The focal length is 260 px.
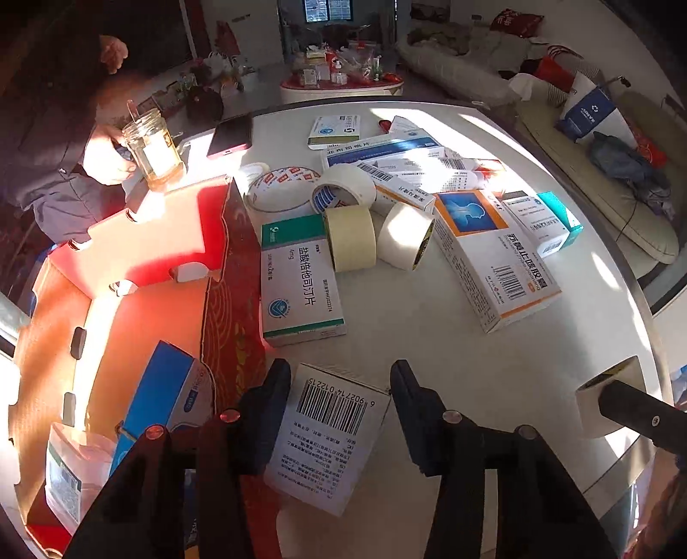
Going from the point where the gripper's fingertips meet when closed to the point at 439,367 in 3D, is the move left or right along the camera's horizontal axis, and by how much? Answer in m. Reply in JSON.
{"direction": "right", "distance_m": 0.065}

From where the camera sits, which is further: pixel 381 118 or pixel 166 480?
pixel 381 118

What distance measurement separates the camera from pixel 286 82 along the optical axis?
117.1cm

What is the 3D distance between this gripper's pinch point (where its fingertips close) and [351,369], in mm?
35

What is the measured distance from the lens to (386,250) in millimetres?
193

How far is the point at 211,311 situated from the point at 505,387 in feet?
0.60

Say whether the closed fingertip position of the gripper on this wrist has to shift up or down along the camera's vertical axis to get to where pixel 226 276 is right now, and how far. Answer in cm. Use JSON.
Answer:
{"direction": "up", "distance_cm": 4.4}

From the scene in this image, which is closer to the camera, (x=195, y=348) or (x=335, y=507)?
(x=335, y=507)

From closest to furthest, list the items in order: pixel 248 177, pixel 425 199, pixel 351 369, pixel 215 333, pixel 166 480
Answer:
pixel 166 480 → pixel 215 333 → pixel 351 369 → pixel 425 199 → pixel 248 177

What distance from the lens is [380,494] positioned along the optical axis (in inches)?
4.77

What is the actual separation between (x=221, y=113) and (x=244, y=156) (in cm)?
243.2

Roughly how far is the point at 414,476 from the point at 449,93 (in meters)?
2.63

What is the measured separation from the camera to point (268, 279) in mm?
180

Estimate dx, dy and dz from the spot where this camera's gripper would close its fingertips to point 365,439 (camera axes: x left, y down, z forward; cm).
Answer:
(-1.0, 2.2, -3.8)

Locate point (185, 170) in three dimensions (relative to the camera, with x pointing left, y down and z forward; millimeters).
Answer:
(232, -185, 310)

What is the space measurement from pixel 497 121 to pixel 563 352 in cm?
48.3

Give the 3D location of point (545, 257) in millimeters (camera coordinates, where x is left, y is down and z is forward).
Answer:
(-201, -37, 199)

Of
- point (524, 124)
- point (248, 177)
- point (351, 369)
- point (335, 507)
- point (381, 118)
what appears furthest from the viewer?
point (524, 124)

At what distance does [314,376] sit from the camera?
10.7cm

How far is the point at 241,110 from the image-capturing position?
195.6 centimetres

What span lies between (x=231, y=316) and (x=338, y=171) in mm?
148

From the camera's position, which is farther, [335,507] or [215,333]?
[215,333]

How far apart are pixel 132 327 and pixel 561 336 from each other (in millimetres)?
379

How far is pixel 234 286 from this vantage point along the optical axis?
0.445ft

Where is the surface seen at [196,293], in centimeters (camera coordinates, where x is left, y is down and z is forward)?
(12.3, -0.1, 20.0)

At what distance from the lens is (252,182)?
0.27 meters

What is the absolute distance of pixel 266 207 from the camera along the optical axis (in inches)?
9.67
